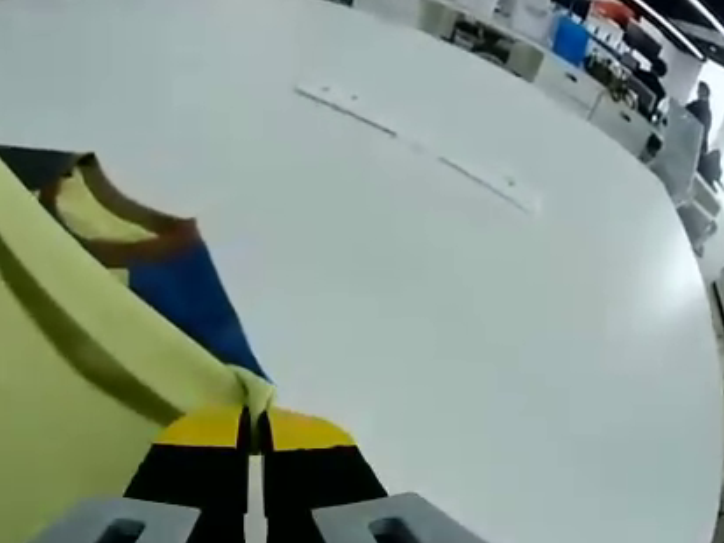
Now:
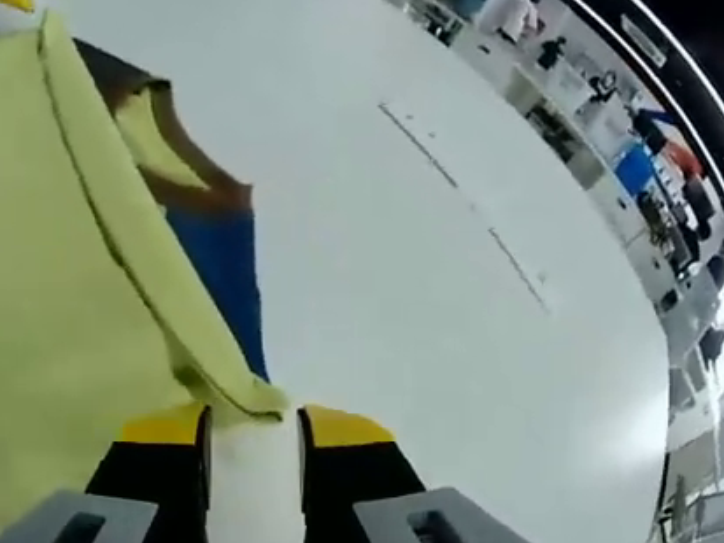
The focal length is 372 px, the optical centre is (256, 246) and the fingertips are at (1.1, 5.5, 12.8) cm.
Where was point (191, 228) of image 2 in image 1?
[153, 277]
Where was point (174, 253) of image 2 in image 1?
[136, 309]
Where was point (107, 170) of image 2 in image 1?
[54, 261]
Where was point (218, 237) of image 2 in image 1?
[179, 276]
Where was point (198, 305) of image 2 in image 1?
[173, 347]
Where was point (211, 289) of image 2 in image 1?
[184, 327]
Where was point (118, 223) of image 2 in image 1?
[75, 304]
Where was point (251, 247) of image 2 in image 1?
[213, 273]
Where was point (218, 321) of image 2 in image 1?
[197, 352]
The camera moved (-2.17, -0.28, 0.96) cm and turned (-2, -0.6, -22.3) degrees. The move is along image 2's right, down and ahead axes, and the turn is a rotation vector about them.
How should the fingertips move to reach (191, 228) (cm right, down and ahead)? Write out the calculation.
In image 1: (153, 277)
Lens distortion: small
Without the rotation = (153, 277) rotated by (2, 0.6, 22.3) degrees = (156, 224)
Shift in x = 156 − 191 = -35 px
Pixels from centre = 156 − 256 = -100 px
Depth = (focal length × move right − pixels from centre × move ahead) / shift = (372 × (-2.17) − (-100) × 0.96) / (-35) = (-807.24 − (-96)) / (-35) = -711.24 / (-35) = 20.3 cm
Right of the camera = (x − centre x) × depth / focal length = (191 − 256) × 20.3 / 372 = -3.5 cm
Down from the camera = (y − centre y) × depth / focal length = (228 − 246) × 20.3 / 372 = -1.0 cm
Offset = (right, down, depth) − fingertips = (-3.5, -1.0, 20.3) − (1.1, 5.5, 12.8) = (-4.6, -6.5, 7.5) cm
Is that point where the fingertips would close? no
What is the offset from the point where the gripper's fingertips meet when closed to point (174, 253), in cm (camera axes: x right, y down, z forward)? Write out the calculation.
In image 1: (136, 309)
Lens distortion: too large to triangulate
Depth ≈ 17.8 cm
Right of the camera = (x − centre x) × depth / focal length = (174 − 256) × 17.8 / 372 = -3.9 cm
Down from the camera = (y − centre y) × depth / focal length = (253 − 246) × 17.8 / 372 = 0.3 cm
Offset = (right, down, depth) − fingertips = (-3.9, 0.3, 17.8) − (1.1, 5.5, 12.8) = (-5.0, -5.2, 5.0) cm
Is that point where the fingertips would close? no
